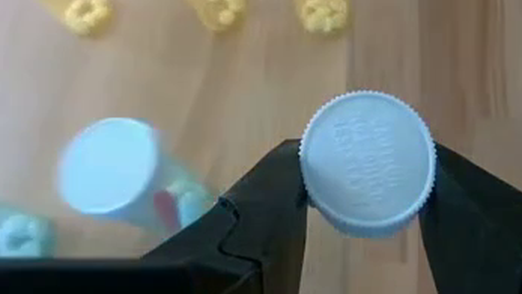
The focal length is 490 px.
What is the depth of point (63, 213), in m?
0.182
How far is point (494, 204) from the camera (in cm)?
7.5
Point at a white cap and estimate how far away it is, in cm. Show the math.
Location: (364, 163)
Edges: (317, 111), (418, 212)
Size in the image = sqrt((418 - 317)^2 + (212 - 111)^2) = 143 px
Physical size ≈ 2.7 cm
Distance from the camera = focal length * physical size / size in the image = 490 * 2.7 / 143 = 9.3 cm
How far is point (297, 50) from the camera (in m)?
0.202
